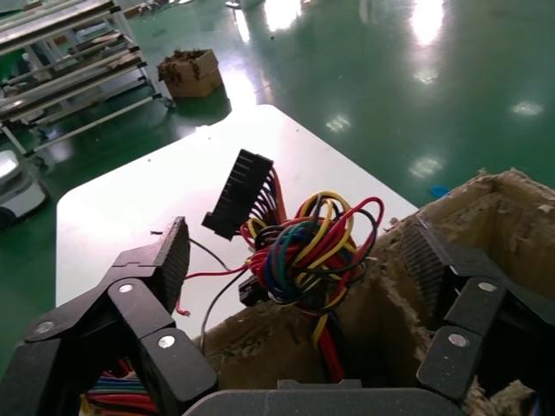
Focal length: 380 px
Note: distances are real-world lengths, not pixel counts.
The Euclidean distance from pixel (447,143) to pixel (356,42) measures 1.56m.
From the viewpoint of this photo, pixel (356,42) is 2.99m away.
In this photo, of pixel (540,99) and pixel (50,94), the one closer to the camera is pixel (540,99).
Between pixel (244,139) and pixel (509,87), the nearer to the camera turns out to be pixel (244,139).
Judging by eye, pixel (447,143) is 1.81m from the camera.
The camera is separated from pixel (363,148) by 1.93m.
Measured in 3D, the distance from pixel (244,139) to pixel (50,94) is 2.21m.
